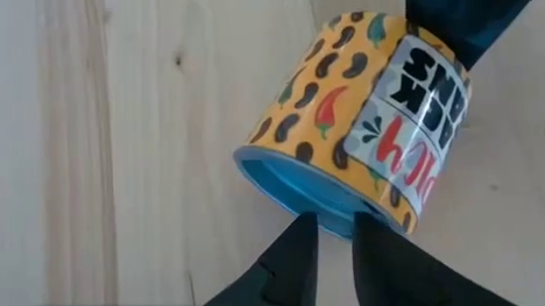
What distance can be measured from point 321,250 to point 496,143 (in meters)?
0.100

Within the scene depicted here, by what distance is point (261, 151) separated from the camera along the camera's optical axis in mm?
117

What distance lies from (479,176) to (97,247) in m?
0.165

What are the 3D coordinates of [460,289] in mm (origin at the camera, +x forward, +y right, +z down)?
(58, 31, 22)

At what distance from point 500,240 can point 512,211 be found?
16 millimetres

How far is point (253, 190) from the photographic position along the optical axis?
0.517ft

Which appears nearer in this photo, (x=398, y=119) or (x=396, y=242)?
(x=396, y=242)

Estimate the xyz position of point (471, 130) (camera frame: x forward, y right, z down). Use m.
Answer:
(0.173, 0.095, -0.011)

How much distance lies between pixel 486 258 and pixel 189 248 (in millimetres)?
126

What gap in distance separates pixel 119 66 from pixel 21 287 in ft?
0.308

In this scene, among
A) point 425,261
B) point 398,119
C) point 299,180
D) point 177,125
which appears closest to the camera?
point 425,261

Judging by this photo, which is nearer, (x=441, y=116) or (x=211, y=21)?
(x=441, y=116)

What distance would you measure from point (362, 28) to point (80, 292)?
0.137 m

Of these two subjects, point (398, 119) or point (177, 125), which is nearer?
point (398, 119)

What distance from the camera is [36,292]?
14.2cm

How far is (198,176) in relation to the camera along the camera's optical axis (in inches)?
6.22

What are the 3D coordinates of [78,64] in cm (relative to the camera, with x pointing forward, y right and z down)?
(16.9, -8.3, -3.8)

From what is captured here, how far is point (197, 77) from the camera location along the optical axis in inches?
6.73

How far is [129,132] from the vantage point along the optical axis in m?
0.162

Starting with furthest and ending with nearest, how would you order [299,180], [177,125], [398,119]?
1. [177,125]
2. [299,180]
3. [398,119]

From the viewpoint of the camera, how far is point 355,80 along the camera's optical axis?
0.114 meters

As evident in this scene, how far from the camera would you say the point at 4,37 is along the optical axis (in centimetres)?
17.0

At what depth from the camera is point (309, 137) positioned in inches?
4.36
